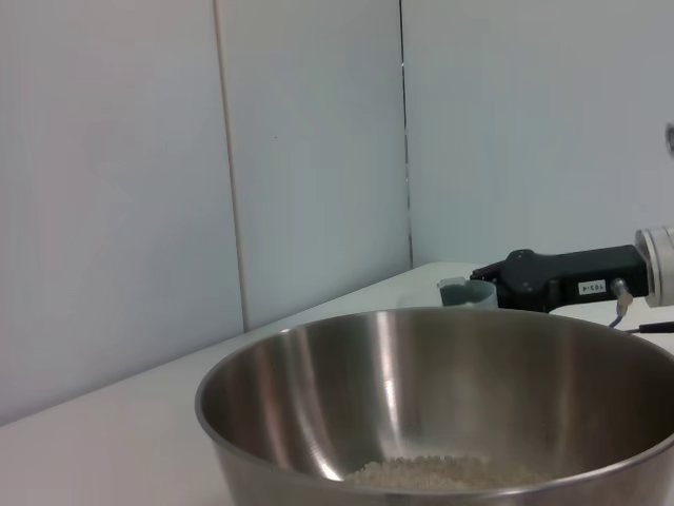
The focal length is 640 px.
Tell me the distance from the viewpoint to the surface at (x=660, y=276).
45.8 centimetres.

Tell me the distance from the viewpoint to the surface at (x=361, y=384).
39.3 centimetres.

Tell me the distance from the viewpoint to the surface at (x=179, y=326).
63.0 centimetres.

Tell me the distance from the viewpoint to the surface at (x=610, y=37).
76.2 centimetres.

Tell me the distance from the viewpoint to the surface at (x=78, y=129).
53.2 centimetres.

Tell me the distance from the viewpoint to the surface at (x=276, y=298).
73.7 centimetres.

